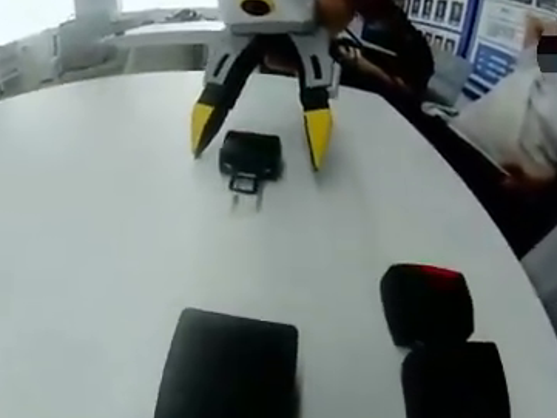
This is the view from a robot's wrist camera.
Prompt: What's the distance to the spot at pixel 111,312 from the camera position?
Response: approximately 14.7cm

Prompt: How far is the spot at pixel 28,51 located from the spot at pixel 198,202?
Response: approximately 386.0cm

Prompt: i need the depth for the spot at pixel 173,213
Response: approximately 22.0cm

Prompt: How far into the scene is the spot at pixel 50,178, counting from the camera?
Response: approximately 24.9cm

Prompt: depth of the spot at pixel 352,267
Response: approximately 20.3cm

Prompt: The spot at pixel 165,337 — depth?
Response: approximately 14.1cm

